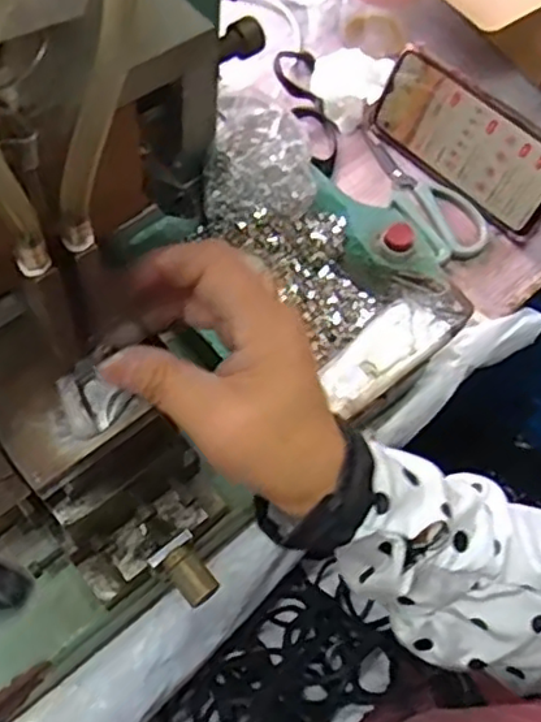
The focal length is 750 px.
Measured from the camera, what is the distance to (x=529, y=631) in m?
0.343

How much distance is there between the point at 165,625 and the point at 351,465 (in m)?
0.196

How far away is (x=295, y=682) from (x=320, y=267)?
0.948ft

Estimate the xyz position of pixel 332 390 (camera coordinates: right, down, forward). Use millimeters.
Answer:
(35, 17, 441)

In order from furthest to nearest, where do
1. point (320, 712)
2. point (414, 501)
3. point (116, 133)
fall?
point (320, 712) → point (414, 501) → point (116, 133)

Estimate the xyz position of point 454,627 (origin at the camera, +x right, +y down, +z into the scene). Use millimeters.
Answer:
(84, 121, 353)

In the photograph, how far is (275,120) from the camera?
1.672 ft

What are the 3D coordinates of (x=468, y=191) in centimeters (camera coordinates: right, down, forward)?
(16.0, -13.8, 61.1)

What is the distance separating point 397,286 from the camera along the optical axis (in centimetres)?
49.0

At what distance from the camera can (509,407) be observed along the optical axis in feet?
3.932

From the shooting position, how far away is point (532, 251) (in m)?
0.597

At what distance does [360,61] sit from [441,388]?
308 mm

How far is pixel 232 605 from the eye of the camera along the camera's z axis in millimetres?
462

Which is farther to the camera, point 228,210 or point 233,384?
point 228,210

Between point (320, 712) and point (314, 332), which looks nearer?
point (314, 332)

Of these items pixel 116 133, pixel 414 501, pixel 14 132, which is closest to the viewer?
pixel 14 132

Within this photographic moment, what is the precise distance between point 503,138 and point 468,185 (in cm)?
5.2

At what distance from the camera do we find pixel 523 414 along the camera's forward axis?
1.193 meters

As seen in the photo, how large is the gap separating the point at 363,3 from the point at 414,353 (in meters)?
0.369

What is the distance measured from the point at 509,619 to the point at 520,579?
2.1cm

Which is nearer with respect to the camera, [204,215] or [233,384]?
[233,384]

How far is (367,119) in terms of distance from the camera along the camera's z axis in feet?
2.096

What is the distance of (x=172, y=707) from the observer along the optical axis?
1.758ft
